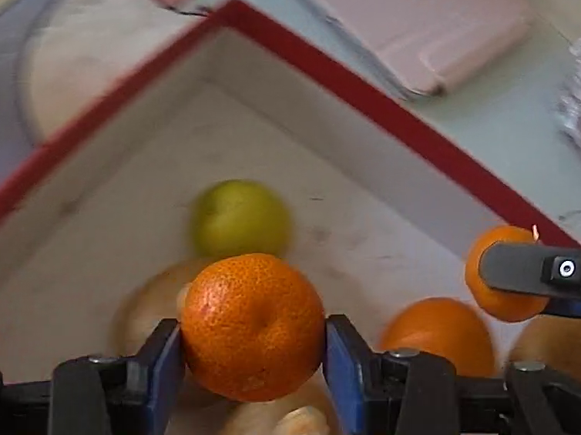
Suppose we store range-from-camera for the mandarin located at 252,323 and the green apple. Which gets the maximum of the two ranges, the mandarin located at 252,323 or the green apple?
the green apple
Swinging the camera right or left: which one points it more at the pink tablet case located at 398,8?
right
